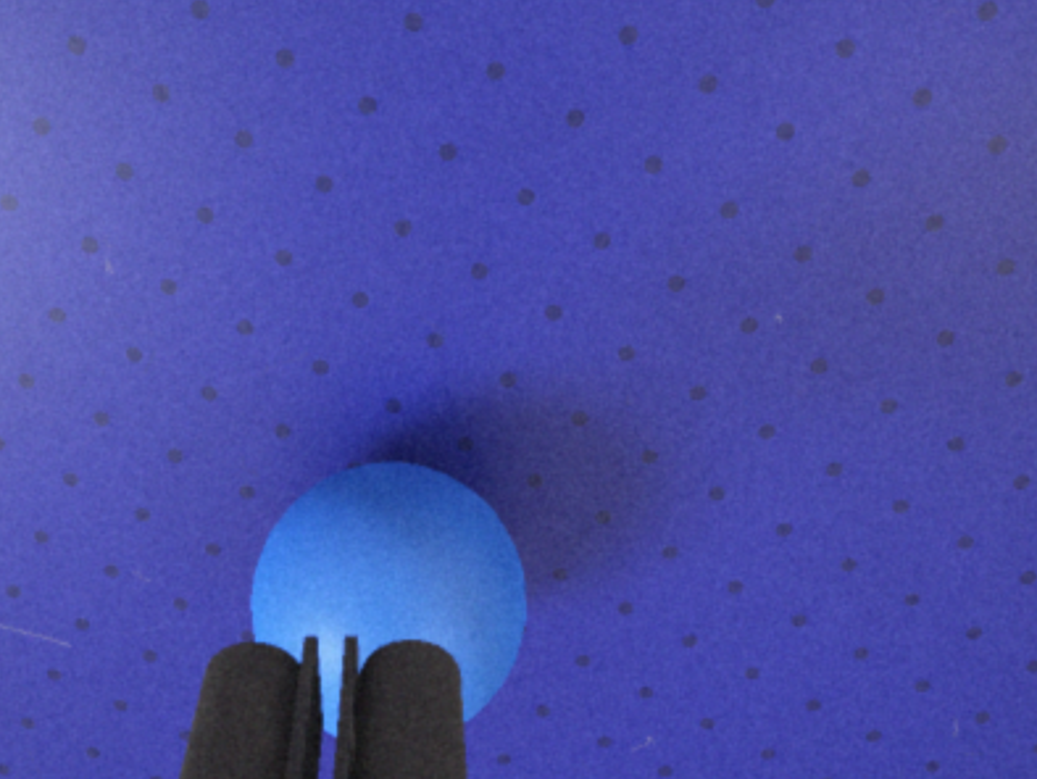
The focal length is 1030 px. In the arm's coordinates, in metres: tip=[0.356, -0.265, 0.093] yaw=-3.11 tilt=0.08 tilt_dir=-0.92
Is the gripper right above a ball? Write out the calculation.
Ball: pixel (393, 577)
Where the gripper would land: (365, 492)
Error right in the image: about 0.005 m
Error up in the image: about -0.006 m
Image right, in the arm's axes = (cos(yaw), sin(yaw)) = (cos(-3.11), sin(-3.11)) = (-1.000, -0.032)
Image up, in the arm's axes = (-sin(yaw), cos(yaw)) = (0.032, -1.000)
Move = error right * image right + error up * image up = 0.005 * (-1.000, -0.032) + (-0.006) * (0.032, -1.000) = (-0.005, 0.006) m
Target = tip + move = (0.356, -0.265) + (-0.005, 0.006) = (0.351, -0.259) m
Distance to move = sqrt((-0.005)^2 + 0.006^2) = 0.008 m
Lined up (within 0.02 m)? 0.008 < 0.02, so yes
